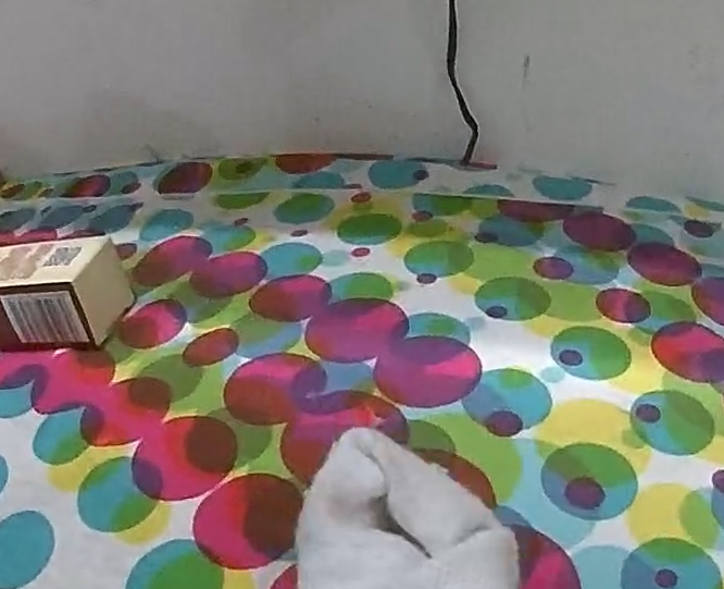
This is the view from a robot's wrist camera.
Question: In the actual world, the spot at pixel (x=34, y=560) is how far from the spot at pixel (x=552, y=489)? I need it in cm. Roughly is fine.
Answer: about 13 centimetres

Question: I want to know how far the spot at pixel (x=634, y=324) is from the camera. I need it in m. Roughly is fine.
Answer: about 0.20 metres

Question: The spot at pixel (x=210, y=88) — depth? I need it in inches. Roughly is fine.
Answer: about 12 inches

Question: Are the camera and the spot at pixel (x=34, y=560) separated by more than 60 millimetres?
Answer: yes

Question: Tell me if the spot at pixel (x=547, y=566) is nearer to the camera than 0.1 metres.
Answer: no

